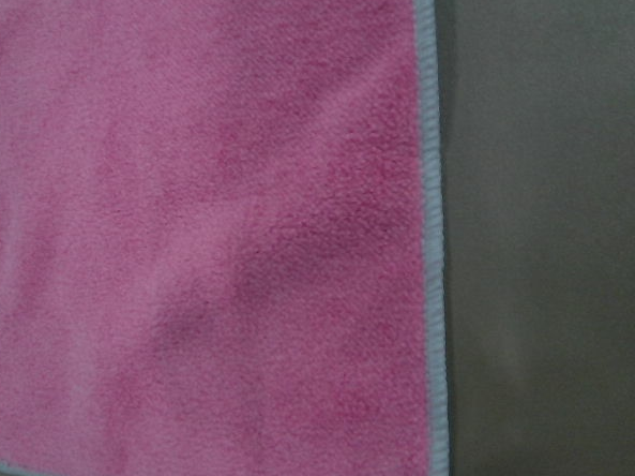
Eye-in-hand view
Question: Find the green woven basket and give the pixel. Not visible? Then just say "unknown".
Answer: unknown

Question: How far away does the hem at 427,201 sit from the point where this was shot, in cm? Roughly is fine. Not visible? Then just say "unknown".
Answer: 15

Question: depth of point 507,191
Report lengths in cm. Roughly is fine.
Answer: 15

